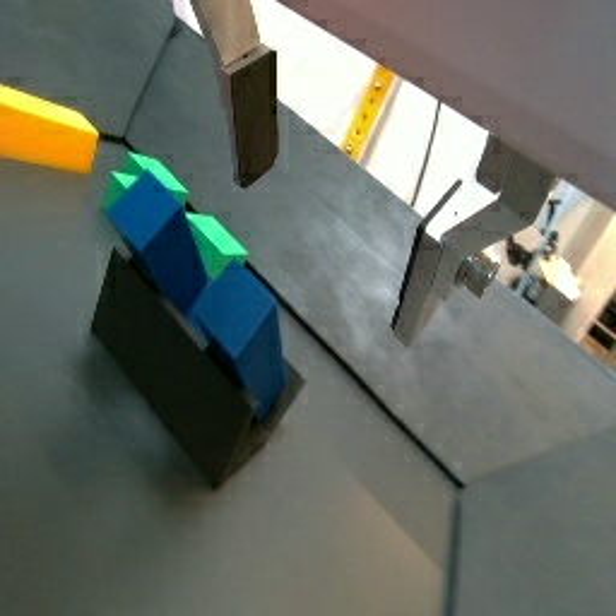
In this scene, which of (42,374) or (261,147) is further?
(42,374)

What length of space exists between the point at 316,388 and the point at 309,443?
0.07m

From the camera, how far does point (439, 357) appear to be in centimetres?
42.9

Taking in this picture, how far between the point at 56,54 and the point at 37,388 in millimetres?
390

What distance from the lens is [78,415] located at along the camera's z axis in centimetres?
19.9

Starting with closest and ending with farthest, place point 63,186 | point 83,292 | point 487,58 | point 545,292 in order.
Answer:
1. point 487,58
2. point 83,292
3. point 63,186
4. point 545,292

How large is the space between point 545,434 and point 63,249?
48.1 cm

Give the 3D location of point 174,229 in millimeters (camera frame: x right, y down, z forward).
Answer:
(-71, -34, 210)

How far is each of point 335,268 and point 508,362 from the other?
21.6 centimetres

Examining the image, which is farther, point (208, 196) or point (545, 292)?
point (545, 292)

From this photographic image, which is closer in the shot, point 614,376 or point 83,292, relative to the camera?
point 83,292

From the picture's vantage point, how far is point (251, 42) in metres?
0.14

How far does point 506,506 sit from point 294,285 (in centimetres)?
27.4

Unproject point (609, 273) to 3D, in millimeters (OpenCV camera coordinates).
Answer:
(3047, -278, 3678)

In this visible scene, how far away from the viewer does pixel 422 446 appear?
0.40 meters

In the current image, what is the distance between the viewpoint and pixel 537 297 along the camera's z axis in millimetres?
3995

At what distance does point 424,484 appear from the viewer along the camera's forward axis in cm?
35.1

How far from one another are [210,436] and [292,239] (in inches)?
11.68

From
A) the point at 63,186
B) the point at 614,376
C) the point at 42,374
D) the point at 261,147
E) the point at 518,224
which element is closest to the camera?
the point at 518,224

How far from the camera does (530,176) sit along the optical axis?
0.08 m

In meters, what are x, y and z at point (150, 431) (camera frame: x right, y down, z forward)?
(-0.087, 0.053, 0.218)

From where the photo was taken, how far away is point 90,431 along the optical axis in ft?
0.65

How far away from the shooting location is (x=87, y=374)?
22.1cm
